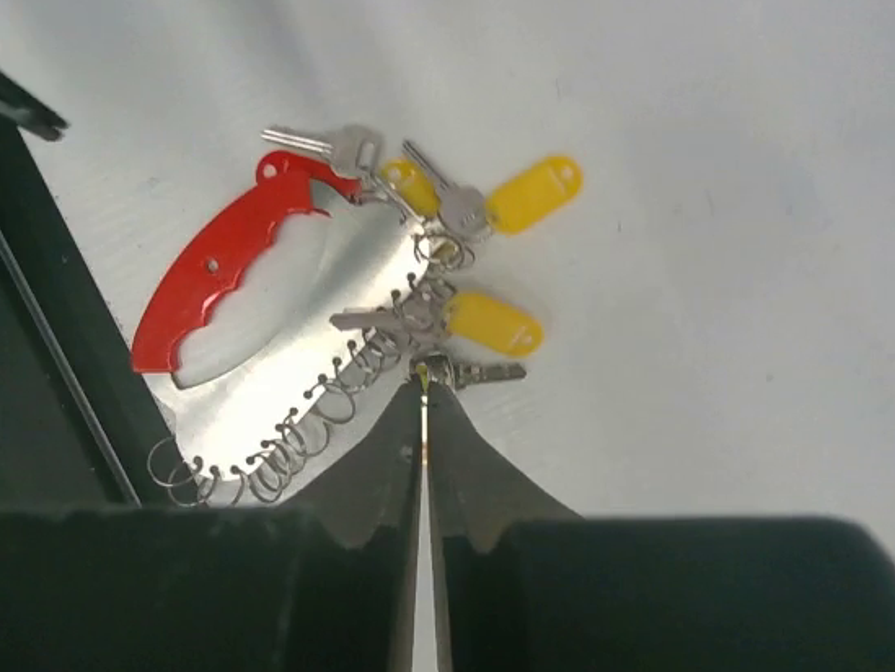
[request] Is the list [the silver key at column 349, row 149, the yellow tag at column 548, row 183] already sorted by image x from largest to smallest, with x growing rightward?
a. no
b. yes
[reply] a
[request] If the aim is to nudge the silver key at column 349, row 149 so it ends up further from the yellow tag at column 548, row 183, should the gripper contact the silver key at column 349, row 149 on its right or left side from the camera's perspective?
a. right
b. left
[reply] a
